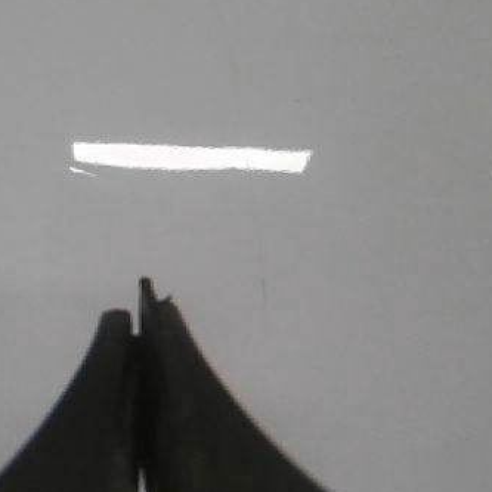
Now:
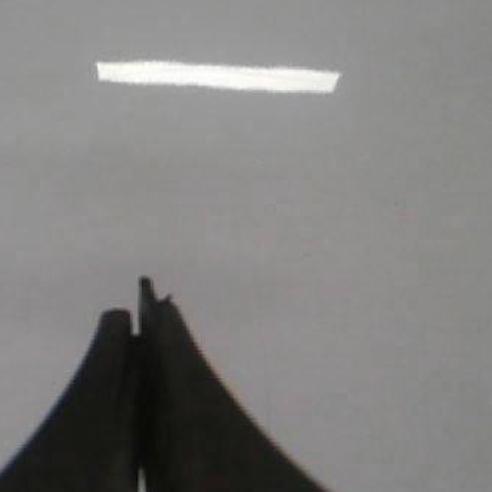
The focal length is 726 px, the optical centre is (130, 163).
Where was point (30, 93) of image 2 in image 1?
out of view
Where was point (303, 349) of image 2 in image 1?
[301, 204]
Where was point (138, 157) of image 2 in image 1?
out of view
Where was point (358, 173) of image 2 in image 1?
[349, 9]
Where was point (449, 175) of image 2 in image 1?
[447, 8]
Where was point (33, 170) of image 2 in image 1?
out of view
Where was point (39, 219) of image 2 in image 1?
[4, 67]
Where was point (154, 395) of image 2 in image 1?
on the gripper
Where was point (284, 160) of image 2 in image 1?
out of view
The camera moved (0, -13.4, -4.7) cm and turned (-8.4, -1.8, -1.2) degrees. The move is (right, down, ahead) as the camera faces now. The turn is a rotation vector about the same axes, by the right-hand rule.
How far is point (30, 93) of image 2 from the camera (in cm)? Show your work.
In image 1: out of view, so can't triangulate
Depth ≈ 40.0 cm
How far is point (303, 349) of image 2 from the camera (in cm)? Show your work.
In image 1: (301, 204)
Lens distortion: small
With the camera's turn undone = (301, 204) rotated by (8.4, 1.8, 1.2) degrees = (326, 101)
Disparity in y = 101 − 349 = -248 px
Pixels from centre = 101 − 163 = -62 px
Depth = (focal length × move down − pixels from centre × move ahead) ÷ disparity = (726 × (-13.4) − (-62) × (-4.7)) ÷ (-248) = (-9728.4 − 291.4) ÷ (-248) = -10019.8 ÷ (-248) = 40.4 cm
